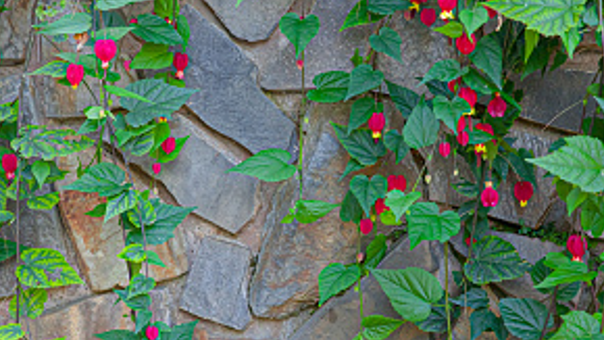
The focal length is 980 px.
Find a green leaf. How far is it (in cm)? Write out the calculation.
Pixel: (544, 5)
Edge pixels: (488, 3), (584, 7)
Size in pixels = √((584 - 488)² + (7 - 3)²) = 96 px
Physical size ≈ 8.1 cm
Depth = focal length · physical size / size in pixels = 980 · 8.1 / 96 = 82.7 cm
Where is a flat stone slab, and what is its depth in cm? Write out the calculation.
Pixel: (219, 284)
Edge pixels: (219, 238), (219, 322)
Size in pixels = 322 - 238 = 84 px
Physical size ≈ 8.3 cm
Depth = focal length · physical size / size in pixels = 980 · 8.3 / 84 = 96.8 cm
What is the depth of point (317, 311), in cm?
97.1
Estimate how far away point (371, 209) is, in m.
0.940
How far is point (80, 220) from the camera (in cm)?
98.4
